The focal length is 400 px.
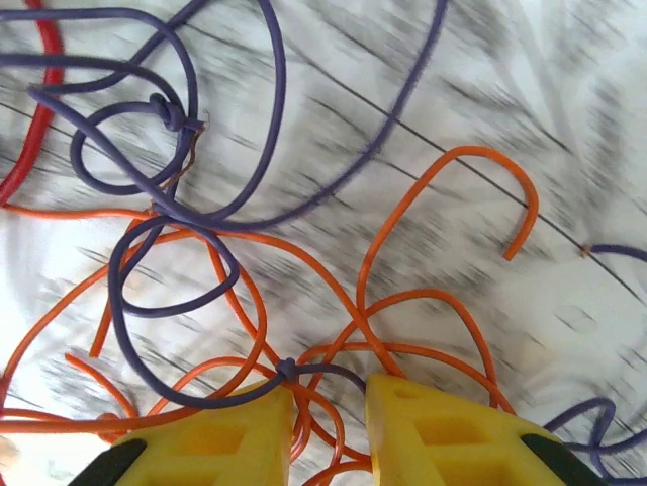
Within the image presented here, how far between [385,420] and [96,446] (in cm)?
8.5

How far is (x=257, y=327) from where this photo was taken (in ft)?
0.31

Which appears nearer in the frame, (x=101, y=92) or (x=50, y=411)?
(x=101, y=92)

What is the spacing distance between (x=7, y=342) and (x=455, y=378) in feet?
0.37

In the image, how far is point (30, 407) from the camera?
0.345ft

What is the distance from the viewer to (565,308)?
0.09m

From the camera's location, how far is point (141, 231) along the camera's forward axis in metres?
0.08

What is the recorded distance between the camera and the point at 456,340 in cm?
9.0

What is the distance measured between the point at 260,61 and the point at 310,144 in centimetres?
1.9

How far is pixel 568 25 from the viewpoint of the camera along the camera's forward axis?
73mm

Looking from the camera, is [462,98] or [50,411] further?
[50,411]

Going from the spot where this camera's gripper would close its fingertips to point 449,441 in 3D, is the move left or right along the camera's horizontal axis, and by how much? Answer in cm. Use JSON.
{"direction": "right", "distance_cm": 2.2}

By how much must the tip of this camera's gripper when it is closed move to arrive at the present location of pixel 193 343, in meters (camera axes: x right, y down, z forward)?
(-0.034, -0.011, 0.003)

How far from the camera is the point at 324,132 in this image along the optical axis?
8.2 cm

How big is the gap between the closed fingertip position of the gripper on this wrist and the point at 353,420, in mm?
11

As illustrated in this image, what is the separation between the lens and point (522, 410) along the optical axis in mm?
93

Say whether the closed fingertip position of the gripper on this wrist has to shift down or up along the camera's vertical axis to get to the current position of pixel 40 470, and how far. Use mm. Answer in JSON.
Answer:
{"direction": "down", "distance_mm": 28}

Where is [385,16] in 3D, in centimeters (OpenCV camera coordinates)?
(1.1, -4.3, 7.5)

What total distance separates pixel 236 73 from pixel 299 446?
0.09 metres

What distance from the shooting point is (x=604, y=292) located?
0.09 meters

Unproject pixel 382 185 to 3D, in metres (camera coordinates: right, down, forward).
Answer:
(0.012, -0.012, 0.083)

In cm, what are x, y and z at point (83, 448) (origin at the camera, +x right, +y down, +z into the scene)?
(-6.7, 5.6, 10.7)

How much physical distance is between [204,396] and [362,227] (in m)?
0.06

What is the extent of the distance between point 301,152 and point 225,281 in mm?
33
